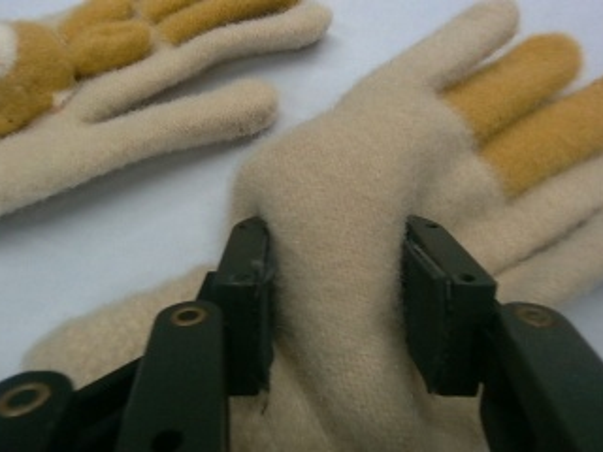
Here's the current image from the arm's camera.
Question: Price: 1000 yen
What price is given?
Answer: The price given is 1000 yen.

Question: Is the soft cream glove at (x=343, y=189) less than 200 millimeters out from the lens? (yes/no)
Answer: yes

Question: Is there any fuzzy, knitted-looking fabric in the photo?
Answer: Yes, there is.

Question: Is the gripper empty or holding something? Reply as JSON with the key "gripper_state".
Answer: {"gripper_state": "holding something"}

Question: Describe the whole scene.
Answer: Two fuzzy cream gloves with some mustard-coloured fingers lie on a plain pale surface. The black jaws of a gripper are closed around bunched fabric on the nearer glove, while the other glove is partly in view at the upper left.

